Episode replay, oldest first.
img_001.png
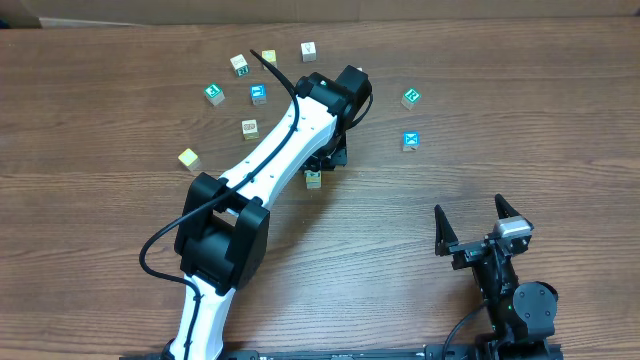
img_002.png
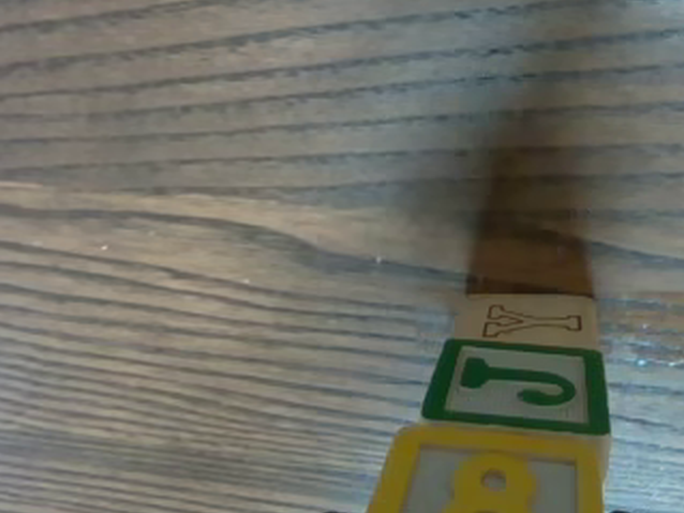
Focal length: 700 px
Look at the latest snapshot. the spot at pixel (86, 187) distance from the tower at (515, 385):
12 cm
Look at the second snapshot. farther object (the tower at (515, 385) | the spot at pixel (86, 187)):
the spot at pixel (86, 187)
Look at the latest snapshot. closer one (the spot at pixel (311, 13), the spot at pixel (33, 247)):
the spot at pixel (311, 13)
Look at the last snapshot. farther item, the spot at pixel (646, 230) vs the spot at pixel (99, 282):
the spot at pixel (99, 282)
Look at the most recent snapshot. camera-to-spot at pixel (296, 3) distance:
15 cm
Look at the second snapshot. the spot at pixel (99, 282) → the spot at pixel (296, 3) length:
9 cm
